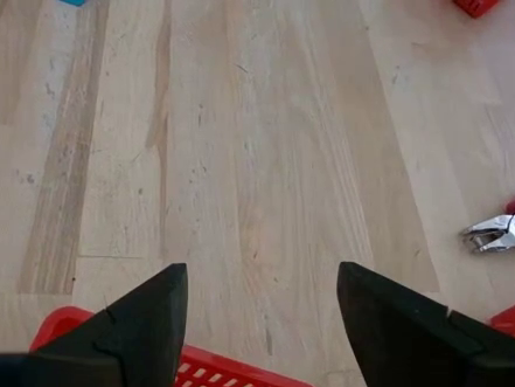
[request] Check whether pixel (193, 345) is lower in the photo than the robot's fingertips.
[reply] yes
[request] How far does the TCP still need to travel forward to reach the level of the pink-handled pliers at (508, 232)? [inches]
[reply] about 6.2 in
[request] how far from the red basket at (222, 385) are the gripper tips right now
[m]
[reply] about 0.077 m
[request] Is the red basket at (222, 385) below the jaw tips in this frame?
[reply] yes
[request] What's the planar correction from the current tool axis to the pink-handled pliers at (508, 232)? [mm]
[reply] 196 mm right, 54 mm down
